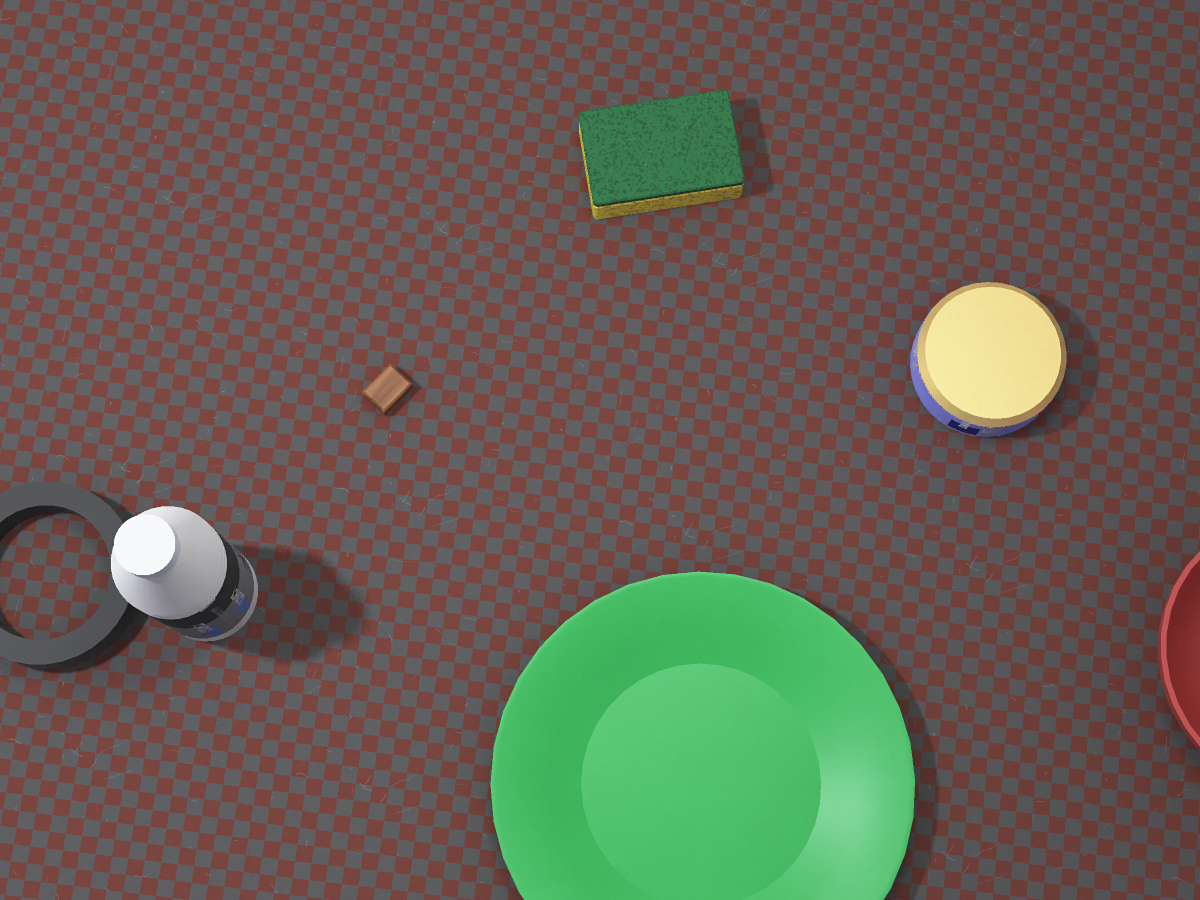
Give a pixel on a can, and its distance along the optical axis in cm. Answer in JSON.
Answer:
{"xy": [988, 359], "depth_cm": 117.8}

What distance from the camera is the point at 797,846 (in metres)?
1.15

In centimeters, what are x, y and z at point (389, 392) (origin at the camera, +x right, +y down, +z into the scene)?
(-12.1, -3.3, 119.7)

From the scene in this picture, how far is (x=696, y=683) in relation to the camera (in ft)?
3.84

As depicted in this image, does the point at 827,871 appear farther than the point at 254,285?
No

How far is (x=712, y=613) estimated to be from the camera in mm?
1169

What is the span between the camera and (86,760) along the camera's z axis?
1166 mm

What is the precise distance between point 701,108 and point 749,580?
10.91 inches

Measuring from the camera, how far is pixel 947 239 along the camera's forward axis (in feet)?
4.03

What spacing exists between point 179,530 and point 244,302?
0.22 meters

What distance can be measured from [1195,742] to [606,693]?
320 mm

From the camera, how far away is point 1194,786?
116.5cm

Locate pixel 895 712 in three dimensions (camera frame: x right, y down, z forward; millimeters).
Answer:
(163, 145, 1150)

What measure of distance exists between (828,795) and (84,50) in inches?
24.48

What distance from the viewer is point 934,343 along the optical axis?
1180 mm

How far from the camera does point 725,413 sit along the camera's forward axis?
120.7 cm

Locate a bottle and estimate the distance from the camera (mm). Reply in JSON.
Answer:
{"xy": [183, 573], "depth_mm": 1042}
